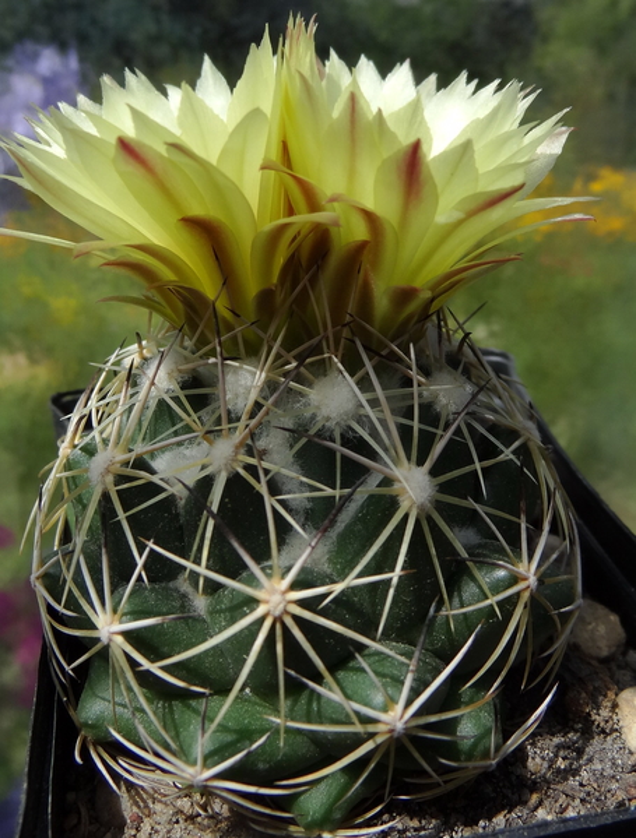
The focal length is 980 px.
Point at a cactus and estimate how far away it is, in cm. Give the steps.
Position in the image: (304, 570)
Edges: (35, 574), (576, 566)
Span in the image = √((576 − 35)² + (574 − 566)²) = 541 px
Actual span ≈ 5.1 cm
Depth = focal length × actual span / span in the image = 980 × 5.1 / 541 = 9.2 cm
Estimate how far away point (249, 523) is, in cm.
9.1
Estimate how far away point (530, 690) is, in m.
0.109
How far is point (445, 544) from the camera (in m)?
0.092
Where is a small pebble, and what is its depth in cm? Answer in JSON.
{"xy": [598, 631], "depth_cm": 11.7}
